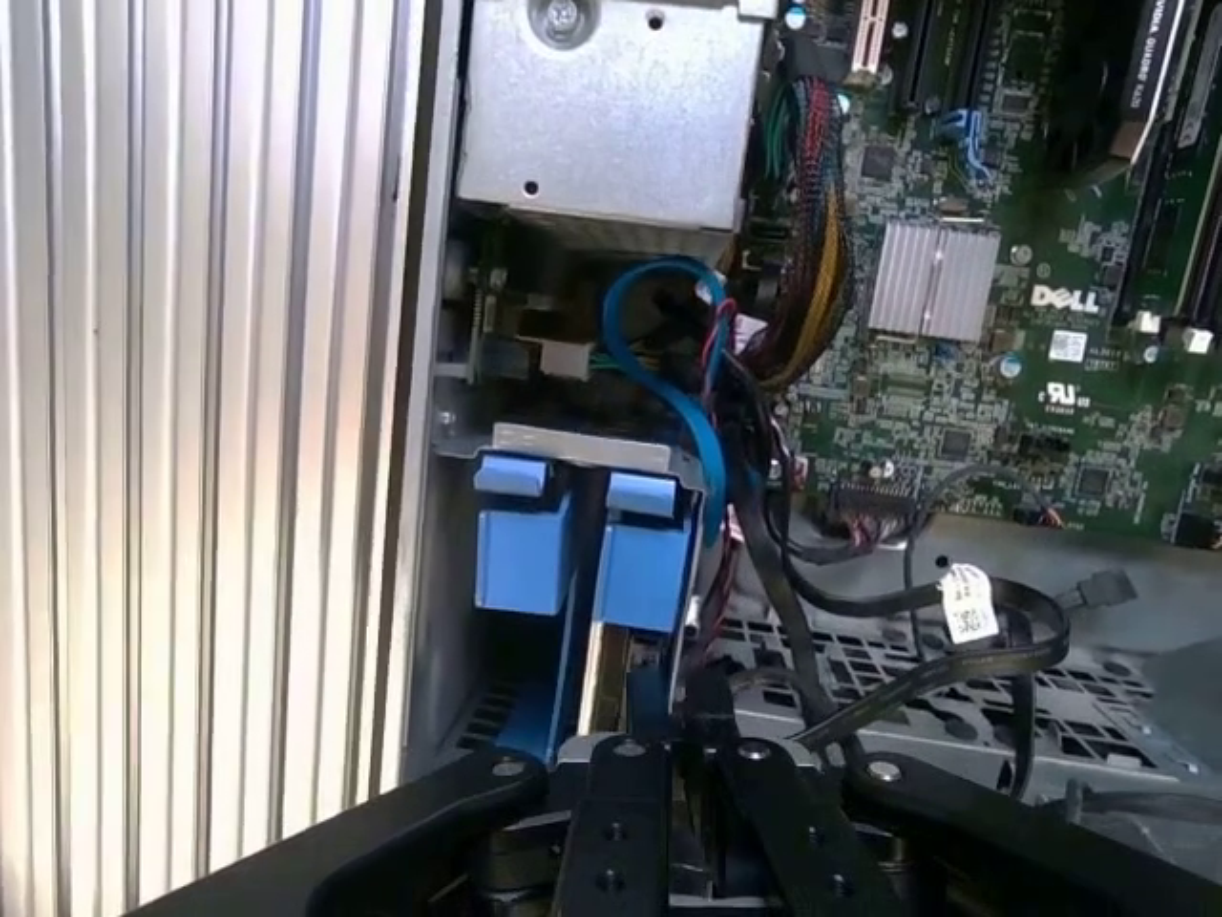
[request] Where is the white tag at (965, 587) located with respect to the camera? Answer as x, y, z in cm, with axes x right, y down, z forward.
[reply] (10.0, 3.4, 21.3)
